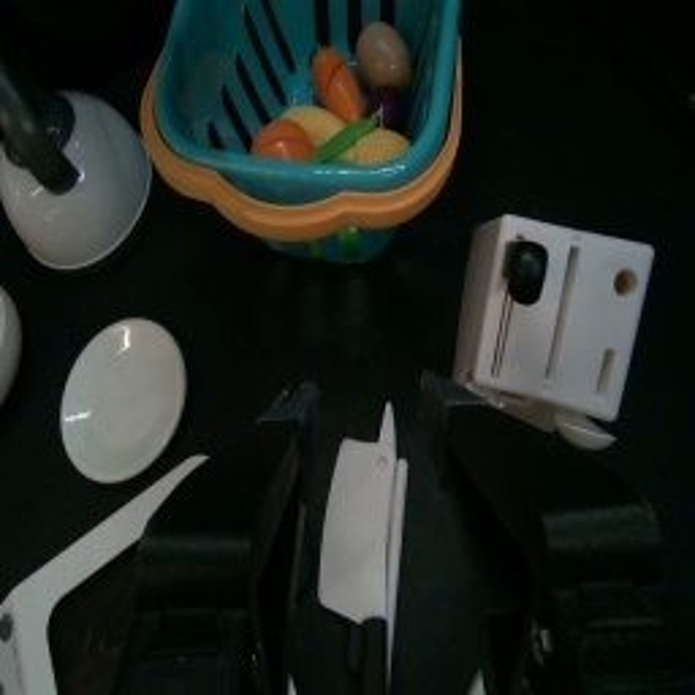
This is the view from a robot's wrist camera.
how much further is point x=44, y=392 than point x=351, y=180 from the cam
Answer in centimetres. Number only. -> 11.9
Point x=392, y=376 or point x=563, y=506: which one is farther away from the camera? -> point x=392, y=376
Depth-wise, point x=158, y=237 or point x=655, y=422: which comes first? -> point x=655, y=422
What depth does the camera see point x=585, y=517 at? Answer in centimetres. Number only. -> 7.3
